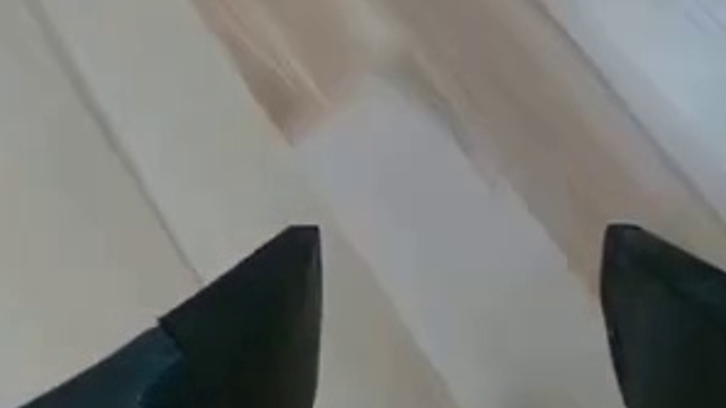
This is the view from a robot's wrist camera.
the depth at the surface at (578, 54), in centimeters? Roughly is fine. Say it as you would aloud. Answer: twenty centimetres
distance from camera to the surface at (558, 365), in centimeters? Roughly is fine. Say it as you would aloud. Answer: twenty centimetres
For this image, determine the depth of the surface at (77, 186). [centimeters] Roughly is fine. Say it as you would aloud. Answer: twenty-five centimetres
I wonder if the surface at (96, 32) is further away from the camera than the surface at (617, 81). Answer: yes
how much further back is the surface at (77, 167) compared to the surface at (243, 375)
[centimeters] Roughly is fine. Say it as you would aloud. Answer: eighteen centimetres
